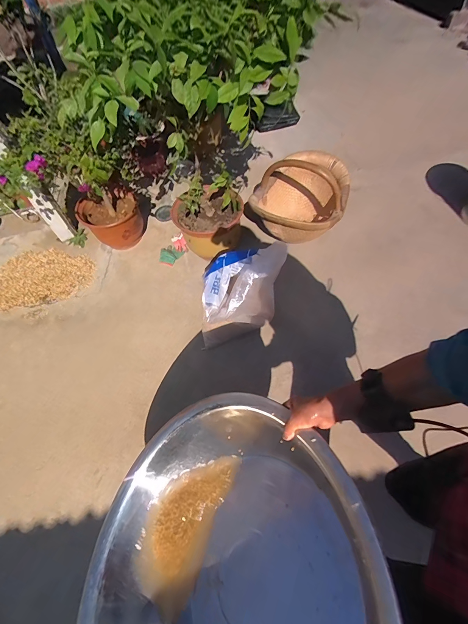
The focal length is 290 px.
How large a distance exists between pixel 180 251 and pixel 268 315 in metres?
0.774

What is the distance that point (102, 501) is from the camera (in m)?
1.103

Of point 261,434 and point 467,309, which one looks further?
point 467,309

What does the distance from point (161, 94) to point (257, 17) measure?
14.76 inches

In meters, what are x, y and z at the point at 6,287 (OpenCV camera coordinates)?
(-1.324, -0.142, 1.690)

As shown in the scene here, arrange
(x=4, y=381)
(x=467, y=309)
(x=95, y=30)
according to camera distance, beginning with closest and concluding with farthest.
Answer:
(x=95, y=30) → (x=4, y=381) → (x=467, y=309)

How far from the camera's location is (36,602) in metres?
0.961

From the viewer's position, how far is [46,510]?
1094 mm

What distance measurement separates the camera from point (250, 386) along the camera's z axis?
1.297 m

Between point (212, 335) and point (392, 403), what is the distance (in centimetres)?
98.3

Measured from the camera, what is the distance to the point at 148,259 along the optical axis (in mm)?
1737

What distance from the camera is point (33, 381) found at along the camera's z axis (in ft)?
4.531

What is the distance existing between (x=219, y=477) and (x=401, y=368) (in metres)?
0.572

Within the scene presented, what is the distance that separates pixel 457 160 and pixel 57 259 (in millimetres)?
2505

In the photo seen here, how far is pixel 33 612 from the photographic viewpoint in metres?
0.947

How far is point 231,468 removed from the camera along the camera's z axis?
763 millimetres

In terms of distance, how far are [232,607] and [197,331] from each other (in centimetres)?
95.6

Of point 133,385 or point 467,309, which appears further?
point 467,309

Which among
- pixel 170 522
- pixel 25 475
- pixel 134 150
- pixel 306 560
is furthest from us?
pixel 134 150

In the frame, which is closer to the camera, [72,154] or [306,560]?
[306,560]

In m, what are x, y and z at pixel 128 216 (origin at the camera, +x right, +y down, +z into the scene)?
(-0.581, -0.527, 1.609)

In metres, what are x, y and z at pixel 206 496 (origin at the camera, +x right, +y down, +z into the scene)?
(-0.071, 0.481, 0.759)

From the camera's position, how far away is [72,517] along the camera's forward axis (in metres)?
1.083
